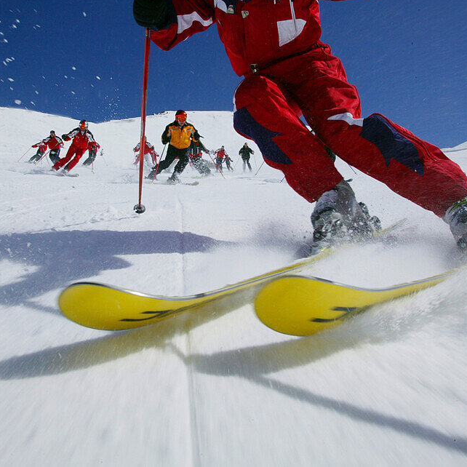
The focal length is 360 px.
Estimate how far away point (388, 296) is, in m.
0.860
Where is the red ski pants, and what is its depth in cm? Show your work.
Position in the image: (337, 132)
Edges: (238, 86), (462, 196)
Size in pixels = √((462 − 238)² + (196 − 86)²) = 250 px
Actual size ≈ 101.8 cm
Depth = focal length × actual size / size in pixels = 360 × 101.8 / 250 = 146.6 cm
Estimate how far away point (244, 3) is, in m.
1.628
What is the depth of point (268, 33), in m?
1.628
